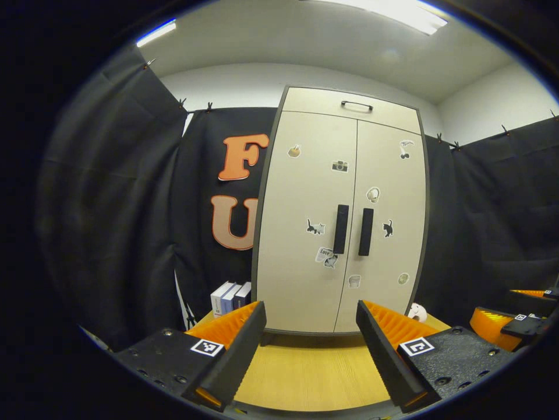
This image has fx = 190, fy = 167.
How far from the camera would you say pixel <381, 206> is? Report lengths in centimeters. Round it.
49 centimeters.
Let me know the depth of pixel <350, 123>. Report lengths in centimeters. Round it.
53 centimeters.
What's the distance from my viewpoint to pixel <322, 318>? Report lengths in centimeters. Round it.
49 centimeters.
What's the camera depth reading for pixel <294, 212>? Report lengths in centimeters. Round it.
52 centimeters.
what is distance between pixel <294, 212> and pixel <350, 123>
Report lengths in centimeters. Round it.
38 centimeters.
